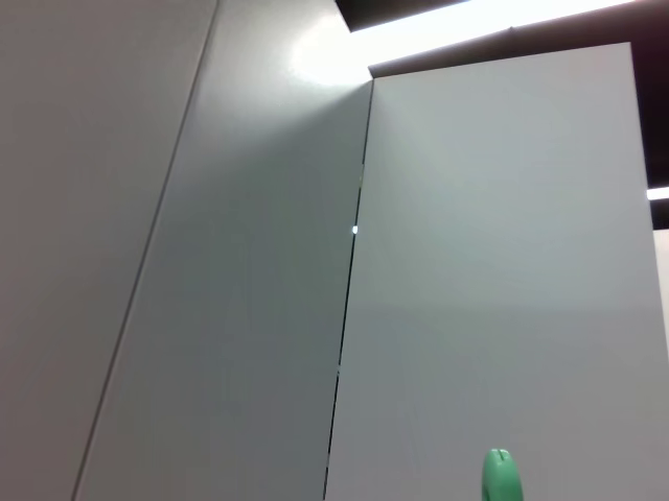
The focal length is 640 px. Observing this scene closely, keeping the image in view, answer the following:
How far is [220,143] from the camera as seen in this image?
2.123ft

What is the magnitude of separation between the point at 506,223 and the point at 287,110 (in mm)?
346

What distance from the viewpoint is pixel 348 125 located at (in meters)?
0.99

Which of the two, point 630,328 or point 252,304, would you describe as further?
point 630,328

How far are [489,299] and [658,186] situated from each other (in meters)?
4.14

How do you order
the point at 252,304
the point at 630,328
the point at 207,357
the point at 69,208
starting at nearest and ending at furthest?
the point at 69,208
the point at 207,357
the point at 252,304
the point at 630,328

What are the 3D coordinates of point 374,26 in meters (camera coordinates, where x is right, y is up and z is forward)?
(0.245, 1.183, 3.324)

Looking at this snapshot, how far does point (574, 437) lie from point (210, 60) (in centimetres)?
57.7

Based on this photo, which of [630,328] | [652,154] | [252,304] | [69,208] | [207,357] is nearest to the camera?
[69,208]

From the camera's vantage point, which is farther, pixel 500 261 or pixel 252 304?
pixel 500 261

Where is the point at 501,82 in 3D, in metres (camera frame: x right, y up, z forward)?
(0.277, 0.273, 1.021)

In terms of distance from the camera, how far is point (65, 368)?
0.45 m

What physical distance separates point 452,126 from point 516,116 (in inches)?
3.87

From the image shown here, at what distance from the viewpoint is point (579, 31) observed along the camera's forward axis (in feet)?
10.94

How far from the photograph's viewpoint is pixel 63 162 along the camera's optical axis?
459mm

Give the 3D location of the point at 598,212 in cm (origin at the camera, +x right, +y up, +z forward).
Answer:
(36.3, 5.6, 86.0)

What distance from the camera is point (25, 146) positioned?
1.411 feet

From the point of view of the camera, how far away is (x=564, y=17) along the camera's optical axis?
324.1 cm

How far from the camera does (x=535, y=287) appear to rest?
0.84m

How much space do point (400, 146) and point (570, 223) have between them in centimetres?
29.8

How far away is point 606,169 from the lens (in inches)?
34.88

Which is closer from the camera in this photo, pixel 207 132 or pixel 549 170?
pixel 207 132

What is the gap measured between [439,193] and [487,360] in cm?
27.4
